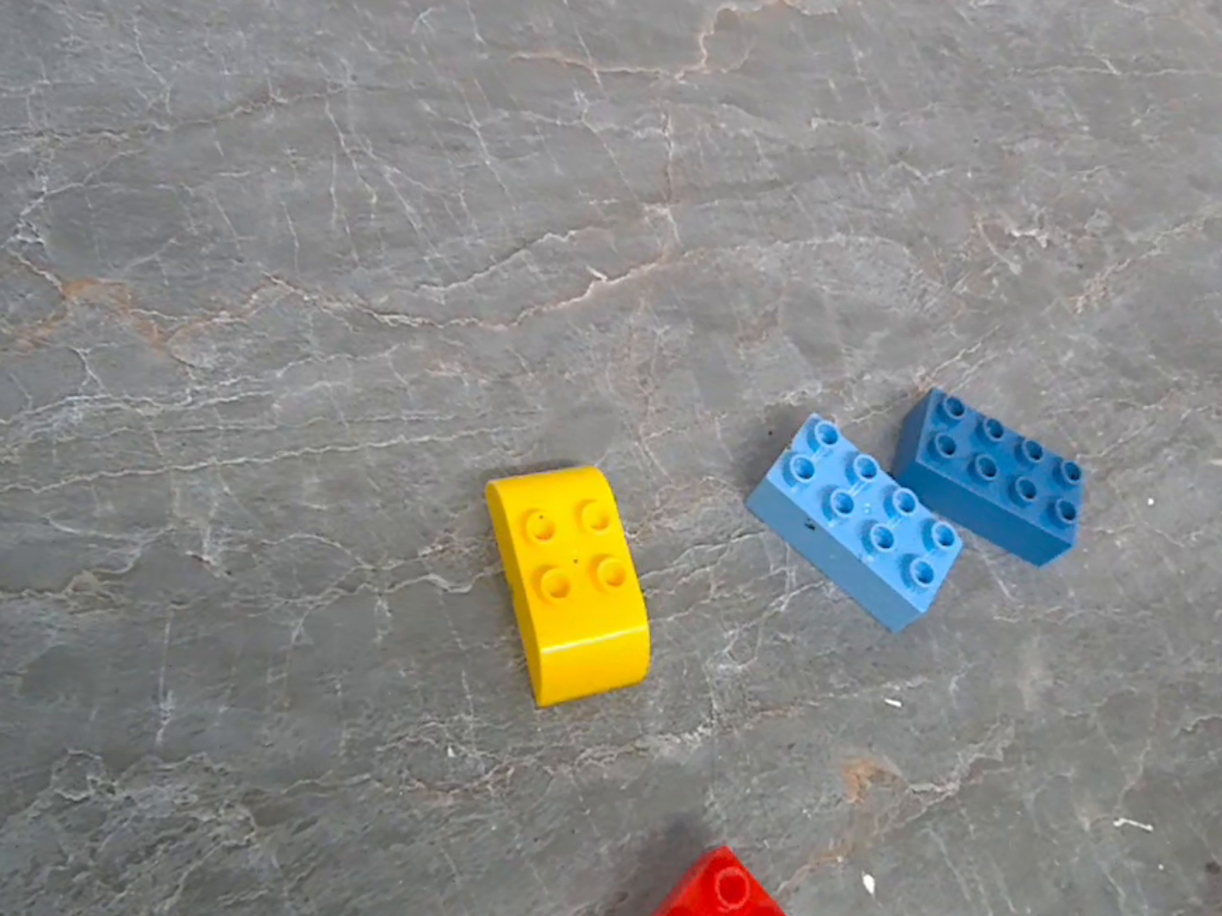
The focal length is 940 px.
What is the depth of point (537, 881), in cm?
24.3
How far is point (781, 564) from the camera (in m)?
0.304
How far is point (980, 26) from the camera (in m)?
0.453
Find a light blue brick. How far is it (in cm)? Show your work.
Position in the image: (828, 498)
Endpoints: (779, 457), (936, 592)
Size in the image = √((936 - 779)² + (592 - 457)²) = 207 px
Real size ≈ 6.3 cm
Depth = focal length · real size / size in the image = 940 · 6.3 / 207 = 28.6 cm
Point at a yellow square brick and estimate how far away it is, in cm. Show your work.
Position in the image: (556, 509)
Endpoints: (545, 472), (599, 691)
Size in the image = √((599 - 545)² + (691 - 472)²) = 226 px
Real size ≈ 6.0 cm
Depth = focal length · real size / size in the image = 940 · 6.0 / 226 = 25.0 cm
